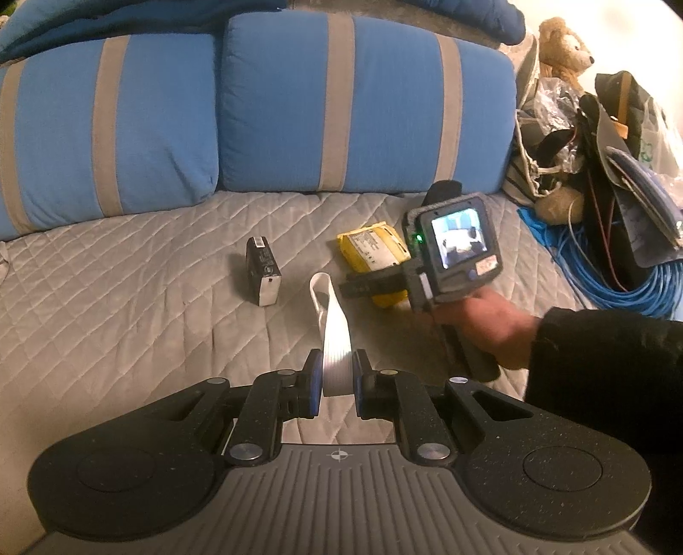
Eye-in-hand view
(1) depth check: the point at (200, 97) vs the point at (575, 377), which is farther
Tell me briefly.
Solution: Farther: the point at (200, 97)
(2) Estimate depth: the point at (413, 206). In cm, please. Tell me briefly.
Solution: Somewhere near 53.9 centimeters.
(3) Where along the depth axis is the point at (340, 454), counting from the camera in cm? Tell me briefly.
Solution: Roughly 6.1 centimeters.
